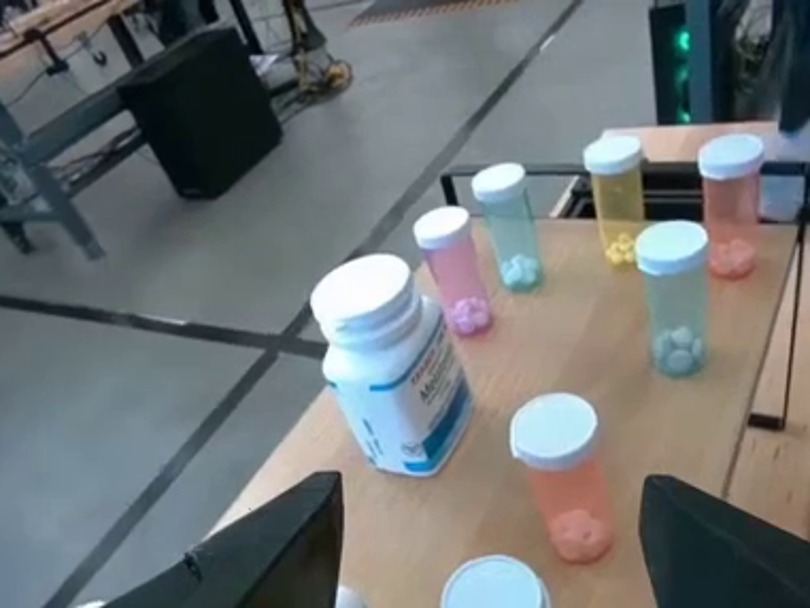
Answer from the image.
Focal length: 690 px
Input: Which word wrongly describes where the pink vial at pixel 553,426 is relative to the white bottle at pixel 392,364, left or right?
Output: left
Input: If the picture were mirrored horizontally, on which side of the pink bottle at pixel 732,152 would the pink vial show up, right or left?
Output: right
Input: If a detector's box for the white bottle at pixel 392,364 landed squarely on the pink bottle at pixel 732,152, is the box displaced to the right or left of where it belongs?
Output: right
Input: Which has less clearance from the photo's bottom edge, the pink bottle at pixel 732,152 or the pink vial?
Output: the pink vial
